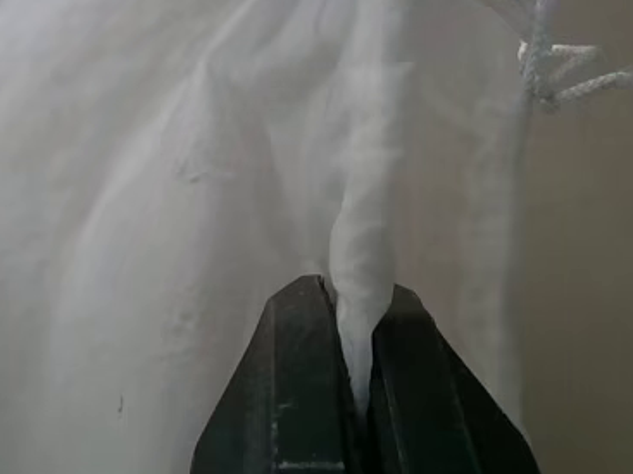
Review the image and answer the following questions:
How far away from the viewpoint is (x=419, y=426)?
6.3 cm

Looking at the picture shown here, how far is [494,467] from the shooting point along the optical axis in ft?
0.20

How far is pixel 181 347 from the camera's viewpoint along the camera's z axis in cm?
10.3

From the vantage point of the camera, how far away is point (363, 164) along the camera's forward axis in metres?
0.08

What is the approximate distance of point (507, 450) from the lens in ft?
0.21

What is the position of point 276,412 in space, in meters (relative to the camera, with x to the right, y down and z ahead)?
(-0.004, 0.017, 0.064)

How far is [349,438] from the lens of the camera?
0.06 m

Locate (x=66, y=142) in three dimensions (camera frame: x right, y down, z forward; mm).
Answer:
(-55, -21, 147)

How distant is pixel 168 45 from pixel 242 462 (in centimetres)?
12.6

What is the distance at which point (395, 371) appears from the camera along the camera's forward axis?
68mm

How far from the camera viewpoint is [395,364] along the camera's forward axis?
0.07m

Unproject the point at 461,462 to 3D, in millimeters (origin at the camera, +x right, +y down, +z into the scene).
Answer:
(13, 20, 61)

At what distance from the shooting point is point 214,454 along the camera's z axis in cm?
6.2
